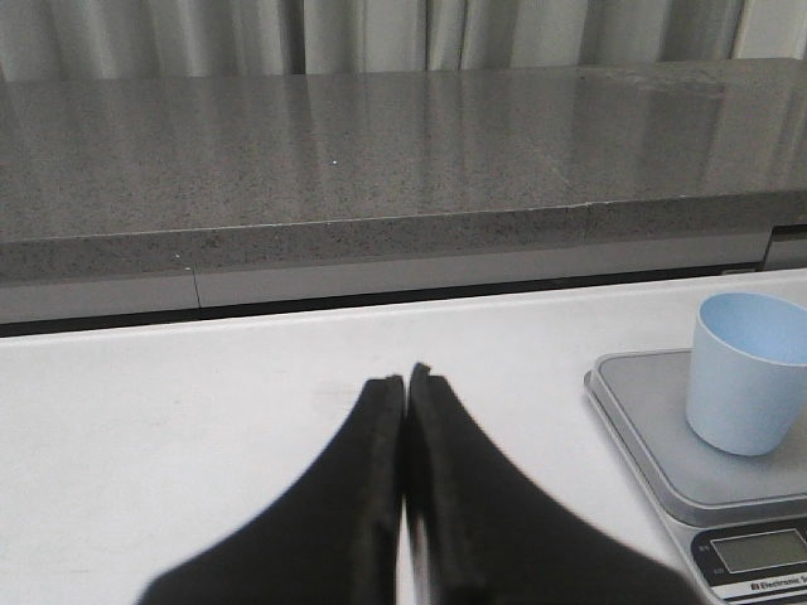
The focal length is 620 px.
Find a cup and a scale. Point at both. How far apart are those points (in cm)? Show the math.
Cup: pixel (747, 393), depth ~ 36.2 cm
Scale: pixel (733, 511), depth ~ 35.9 cm
Difference across the image ~ 6.8 cm
Depth difference = 36.2 - 35.9 = 0.3 cm
Straight-line distance = sqrt(difference across the image**2 + depth difference**2) = sqrt(6.8**2 + 0.3**2) = 6.8 cm
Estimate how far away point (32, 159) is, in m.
0.70
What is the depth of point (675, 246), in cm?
64.1
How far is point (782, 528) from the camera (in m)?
0.36
